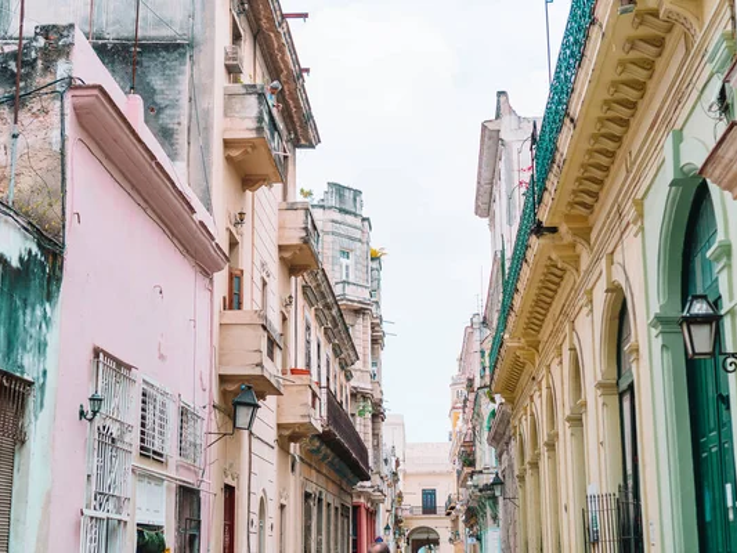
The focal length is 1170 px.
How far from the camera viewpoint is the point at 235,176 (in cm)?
1615

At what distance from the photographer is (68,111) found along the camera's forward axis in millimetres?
9228

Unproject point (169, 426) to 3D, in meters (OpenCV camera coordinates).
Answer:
(-2.04, 1.54, 12.02)

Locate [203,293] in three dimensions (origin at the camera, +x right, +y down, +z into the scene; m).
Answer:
(-1.95, 0.21, 13.93)

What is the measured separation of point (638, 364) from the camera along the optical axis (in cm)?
1066

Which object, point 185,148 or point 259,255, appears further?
point 259,255

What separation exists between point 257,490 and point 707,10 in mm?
11755

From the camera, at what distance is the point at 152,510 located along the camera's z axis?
1132cm

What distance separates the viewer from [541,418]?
2046 cm

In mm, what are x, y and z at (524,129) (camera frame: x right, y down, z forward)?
(4089, -3854, 30604)

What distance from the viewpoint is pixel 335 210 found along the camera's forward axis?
41.3 meters

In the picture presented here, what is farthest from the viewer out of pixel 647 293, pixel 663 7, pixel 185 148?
pixel 185 148

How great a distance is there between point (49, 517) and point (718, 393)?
16.2ft

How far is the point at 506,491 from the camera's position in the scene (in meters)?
31.6

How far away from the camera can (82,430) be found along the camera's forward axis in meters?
9.27

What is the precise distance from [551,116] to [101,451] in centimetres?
563

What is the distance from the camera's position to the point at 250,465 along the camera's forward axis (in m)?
16.6

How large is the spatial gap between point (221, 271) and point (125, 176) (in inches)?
178

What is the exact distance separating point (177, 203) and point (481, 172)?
916 inches

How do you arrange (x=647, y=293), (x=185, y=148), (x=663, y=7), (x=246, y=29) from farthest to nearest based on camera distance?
(x=246, y=29), (x=185, y=148), (x=647, y=293), (x=663, y=7)

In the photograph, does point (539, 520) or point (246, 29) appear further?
point (539, 520)

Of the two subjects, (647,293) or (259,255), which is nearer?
(647,293)

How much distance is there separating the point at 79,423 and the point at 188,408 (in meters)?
3.75
